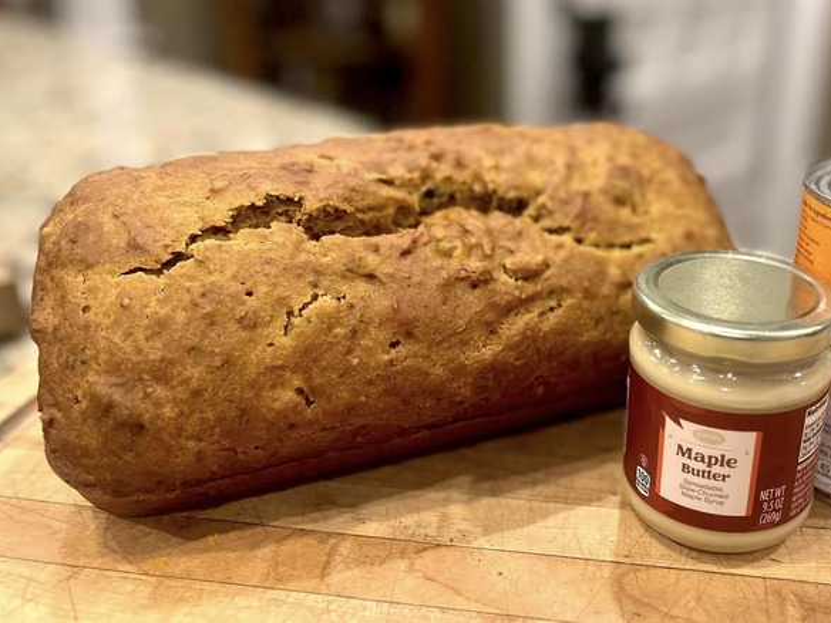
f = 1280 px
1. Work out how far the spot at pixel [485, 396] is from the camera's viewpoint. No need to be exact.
Around 44 cm
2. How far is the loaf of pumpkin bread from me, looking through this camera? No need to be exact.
Around 41 cm
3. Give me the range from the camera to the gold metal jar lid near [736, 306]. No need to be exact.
Around 40 cm
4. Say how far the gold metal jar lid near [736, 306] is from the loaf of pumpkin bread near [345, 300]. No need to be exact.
Around 12 cm
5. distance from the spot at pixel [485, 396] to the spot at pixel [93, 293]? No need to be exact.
Around 13 cm
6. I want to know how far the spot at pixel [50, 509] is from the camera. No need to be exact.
Around 42 cm
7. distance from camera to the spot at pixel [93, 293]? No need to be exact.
Around 39 cm
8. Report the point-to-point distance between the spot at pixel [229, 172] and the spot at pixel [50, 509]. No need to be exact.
Around 13 cm
